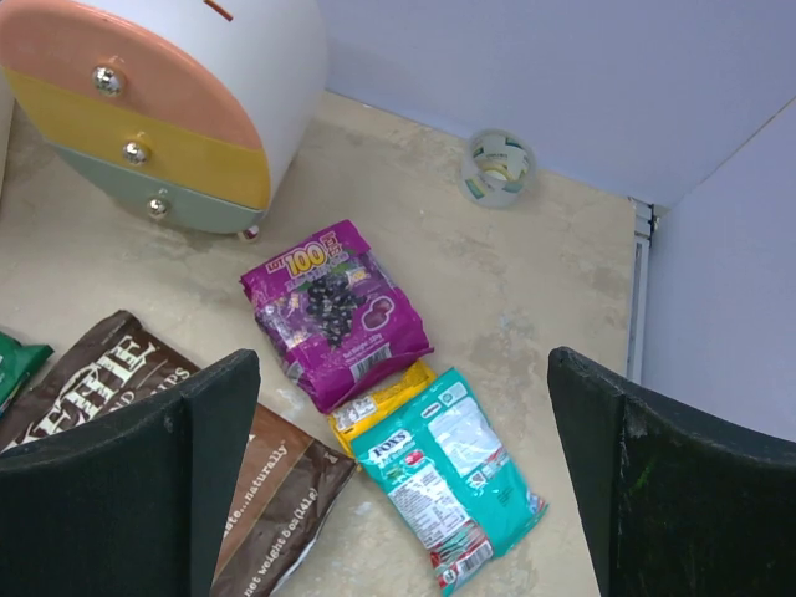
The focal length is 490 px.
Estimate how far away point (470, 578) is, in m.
0.451
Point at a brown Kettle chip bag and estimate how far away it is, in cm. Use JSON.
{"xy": [291, 479], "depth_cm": 41.4}
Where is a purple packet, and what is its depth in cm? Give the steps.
Position in the image: (343, 328)
Edge pixels: (295, 246), (375, 383)
Apparent span = sqrt((375 - 295)**2 + (383 - 246)**2) = 159 px
True span ~ 16.2 cm
Depth = focal length * true span / apparent span = 490 * 16.2 / 159 = 49.9 cm
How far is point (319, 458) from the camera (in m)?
0.435
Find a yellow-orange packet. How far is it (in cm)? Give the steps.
Position in the image: (357, 416)
Edge pixels: (338, 438), (420, 361)
Apparent span = sqrt((420 - 338)**2 + (438 - 361)**2) = 112 px
True span ~ 11.7 cm
Depth = focal length * true span / apparent span = 490 * 11.7 / 112 = 51.2 cm
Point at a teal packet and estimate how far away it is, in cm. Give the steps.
Position in the image: (438, 459)
Edge pixels: (401, 407), (499, 557)
Apparent span = sqrt((499 - 401)**2 + (557 - 407)**2) = 179 px
True span ~ 16.3 cm
Depth = focal length * true span / apparent span = 490 * 16.3 / 179 = 44.6 cm
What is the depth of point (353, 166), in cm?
63.3
